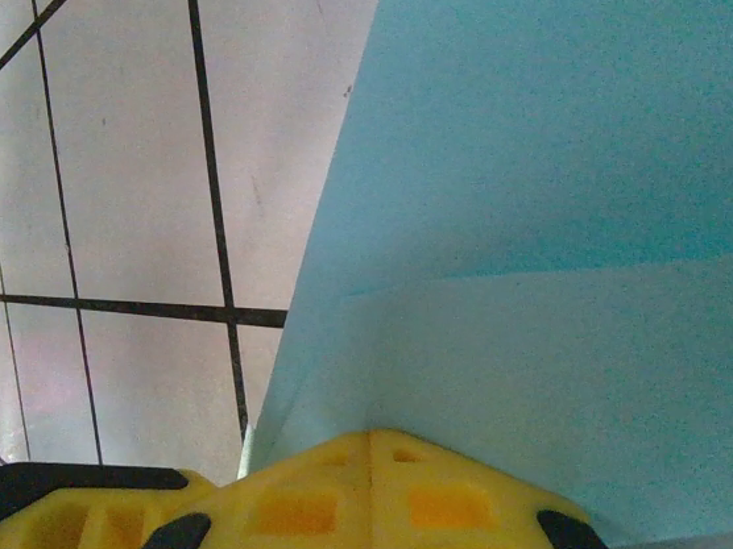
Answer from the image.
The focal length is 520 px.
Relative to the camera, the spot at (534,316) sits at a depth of 69 mm.
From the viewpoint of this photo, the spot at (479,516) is 70 mm away.
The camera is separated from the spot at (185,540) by 58 mm.
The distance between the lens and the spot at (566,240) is 65 mm.
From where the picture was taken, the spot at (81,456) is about 209 mm away.
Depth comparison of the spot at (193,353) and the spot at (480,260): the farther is the spot at (193,353).
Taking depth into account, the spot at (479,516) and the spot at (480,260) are 35 mm apart.
